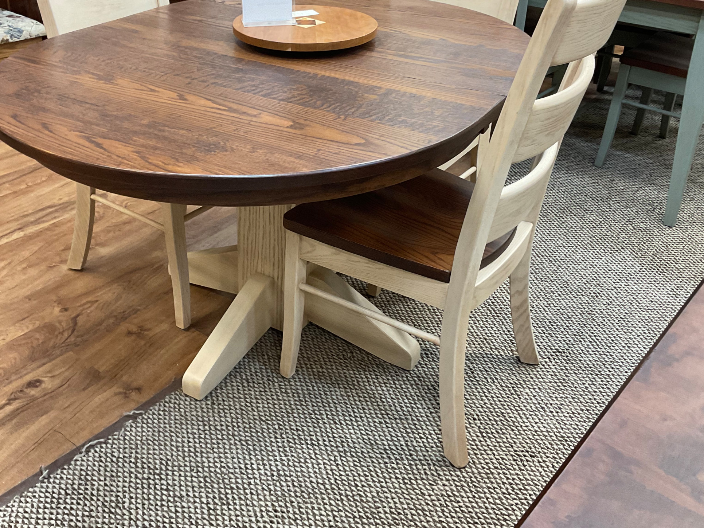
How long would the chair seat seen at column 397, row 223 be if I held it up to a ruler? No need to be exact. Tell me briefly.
About 0.4 metres.
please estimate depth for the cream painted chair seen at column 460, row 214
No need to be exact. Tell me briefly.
Around 1.9 metres.
